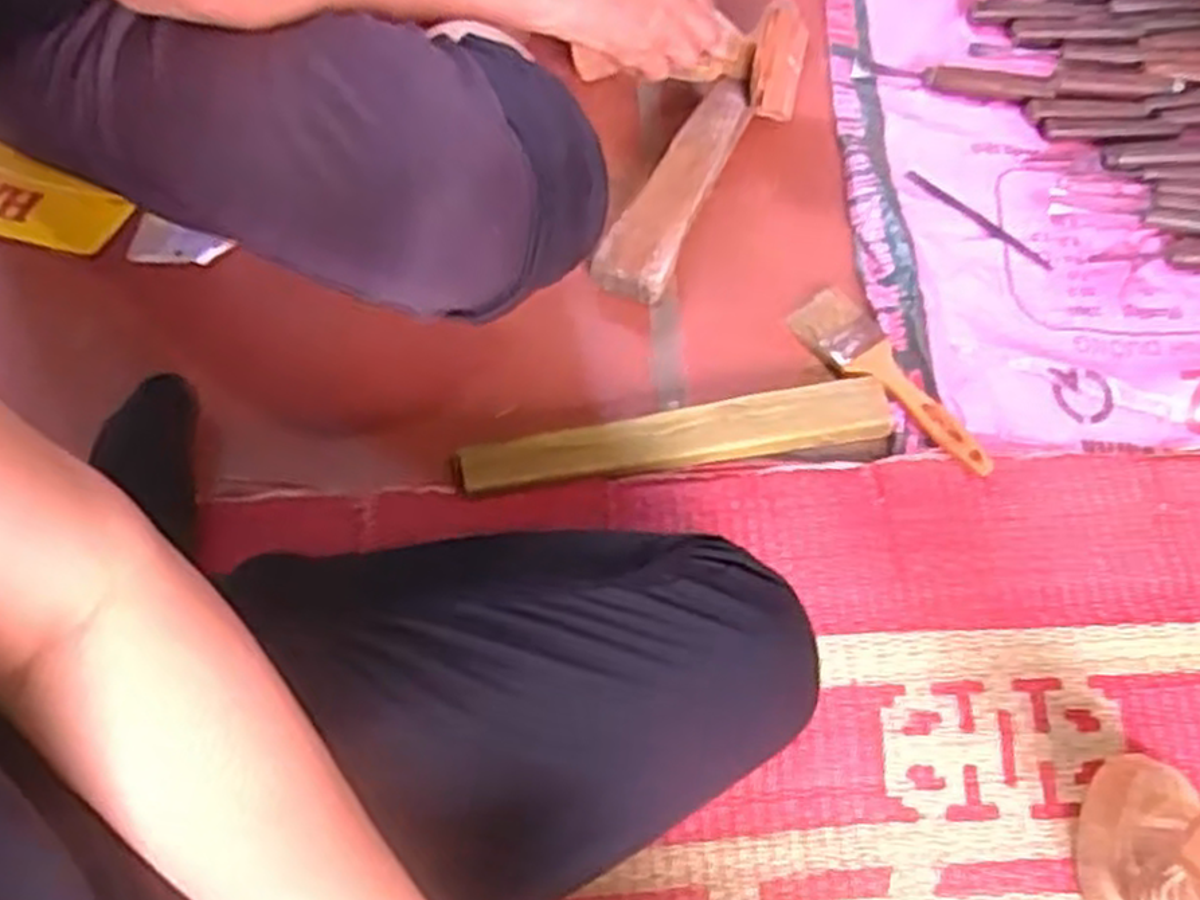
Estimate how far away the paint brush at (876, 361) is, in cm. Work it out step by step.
Edge pixels: (806, 301), (990, 474)
Physical span across the view ≈ 17.6 cm
Span in pixels = sqrt((990 - 806)^2 + (474 - 301)^2) = 253 px
Focal length ≈ 1000 px
Distance = focal length * physical span / span in pixels = 1000 * 17.6 / 253 = 69.6 cm
